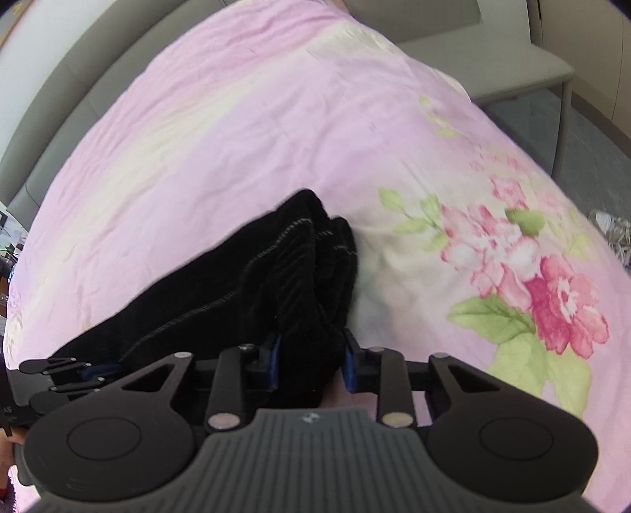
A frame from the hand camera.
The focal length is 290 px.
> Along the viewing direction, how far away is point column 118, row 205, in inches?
The depth is 19.1 inches.
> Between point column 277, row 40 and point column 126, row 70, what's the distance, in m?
Just about 0.745 metres.
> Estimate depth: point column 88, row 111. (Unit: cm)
It's about 84.8 centimetres away.
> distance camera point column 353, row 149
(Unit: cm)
The depth is 27.1 centimetres.
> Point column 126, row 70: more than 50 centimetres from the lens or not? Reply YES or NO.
YES
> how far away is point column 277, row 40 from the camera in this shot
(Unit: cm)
Looks like 54.7 centimetres.
